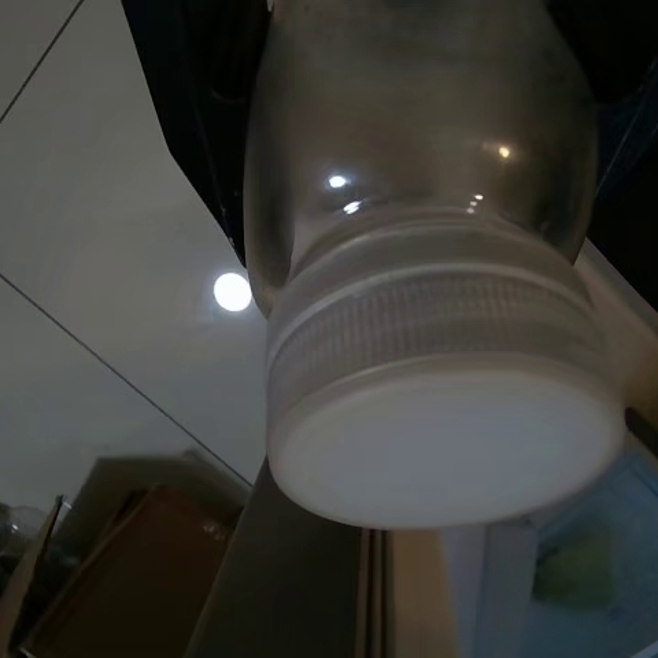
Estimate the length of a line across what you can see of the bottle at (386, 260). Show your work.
Actual span ≈ 4.4 cm
Endpoints: (249, 273), (581, 243)
Span in pixels = √((581 − 249)² + (273 − 243)²) = 333 px
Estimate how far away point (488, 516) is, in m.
0.069
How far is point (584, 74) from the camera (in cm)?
6.9
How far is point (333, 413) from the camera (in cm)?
5.3
